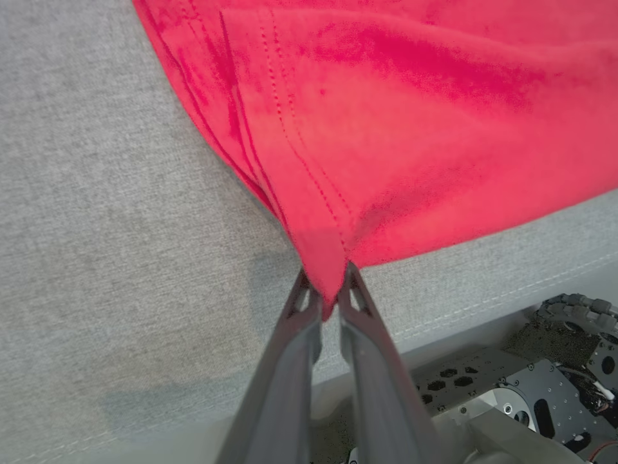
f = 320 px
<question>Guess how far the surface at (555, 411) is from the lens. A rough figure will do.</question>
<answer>36 centimetres</answer>
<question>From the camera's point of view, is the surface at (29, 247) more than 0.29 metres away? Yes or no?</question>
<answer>no</answer>
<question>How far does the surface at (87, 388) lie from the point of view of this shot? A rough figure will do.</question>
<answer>13 centimetres</answer>
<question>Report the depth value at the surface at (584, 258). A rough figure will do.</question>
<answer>18 centimetres</answer>
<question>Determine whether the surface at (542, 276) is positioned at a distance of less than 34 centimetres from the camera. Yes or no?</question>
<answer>yes</answer>
